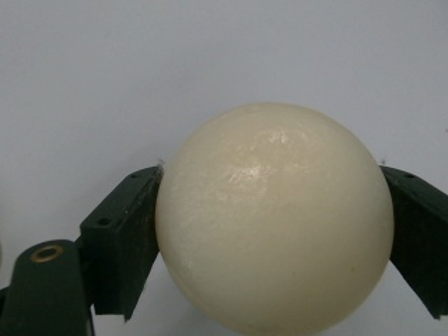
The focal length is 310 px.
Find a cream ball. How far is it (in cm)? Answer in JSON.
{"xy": [275, 217], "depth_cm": 7.2}
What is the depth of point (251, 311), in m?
0.071
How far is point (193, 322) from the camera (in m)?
0.136
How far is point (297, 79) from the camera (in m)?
0.189
